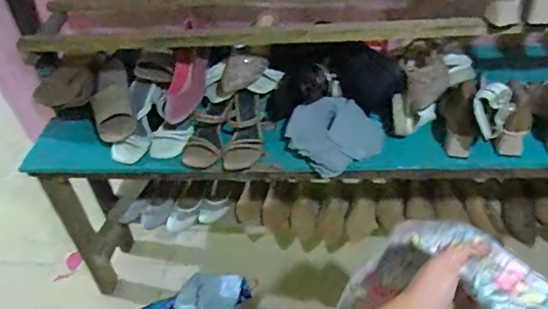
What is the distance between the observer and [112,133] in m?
1.04

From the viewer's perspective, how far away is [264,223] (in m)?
1.44

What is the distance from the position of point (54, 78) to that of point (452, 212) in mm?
1123

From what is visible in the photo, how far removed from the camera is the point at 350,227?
4.682 feet

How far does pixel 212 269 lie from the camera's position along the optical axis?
62.22 inches

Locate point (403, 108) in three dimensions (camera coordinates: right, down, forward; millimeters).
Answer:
(270, -97, 969)

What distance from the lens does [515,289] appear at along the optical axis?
376mm

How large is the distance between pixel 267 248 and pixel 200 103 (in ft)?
2.20

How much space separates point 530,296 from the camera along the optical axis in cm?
36.9

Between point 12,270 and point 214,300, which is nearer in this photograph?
point 214,300

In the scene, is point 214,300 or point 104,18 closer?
point 104,18

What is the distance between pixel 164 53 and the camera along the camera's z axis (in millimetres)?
1077

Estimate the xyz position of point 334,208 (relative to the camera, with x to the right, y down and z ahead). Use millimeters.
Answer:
(182, 163, 1401)

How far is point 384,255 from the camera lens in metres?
0.54

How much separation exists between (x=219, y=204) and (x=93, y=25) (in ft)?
1.96

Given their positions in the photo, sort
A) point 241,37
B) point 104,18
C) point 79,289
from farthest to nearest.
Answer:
point 79,289, point 104,18, point 241,37

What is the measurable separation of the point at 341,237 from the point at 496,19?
0.84 meters

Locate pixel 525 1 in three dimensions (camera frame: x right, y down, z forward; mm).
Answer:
(437, -265, 804)

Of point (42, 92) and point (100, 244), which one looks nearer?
point (42, 92)

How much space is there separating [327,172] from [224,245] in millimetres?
723

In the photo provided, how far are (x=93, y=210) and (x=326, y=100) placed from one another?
686mm

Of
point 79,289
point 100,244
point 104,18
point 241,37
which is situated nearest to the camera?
point 241,37

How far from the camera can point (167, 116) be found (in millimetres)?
1072
